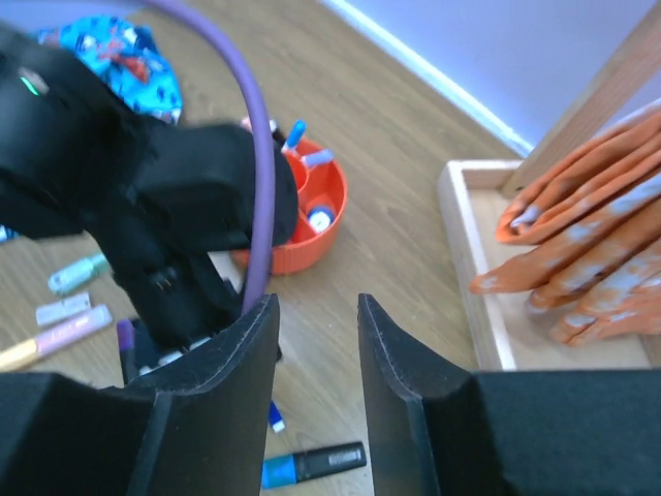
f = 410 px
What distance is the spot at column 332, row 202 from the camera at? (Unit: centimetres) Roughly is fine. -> About 48 centimetres.
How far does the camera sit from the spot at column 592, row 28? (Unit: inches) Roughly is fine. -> 20 inches or so.
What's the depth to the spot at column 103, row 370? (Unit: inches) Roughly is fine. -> Its depth is about 17 inches.
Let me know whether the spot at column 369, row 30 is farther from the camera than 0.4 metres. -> yep
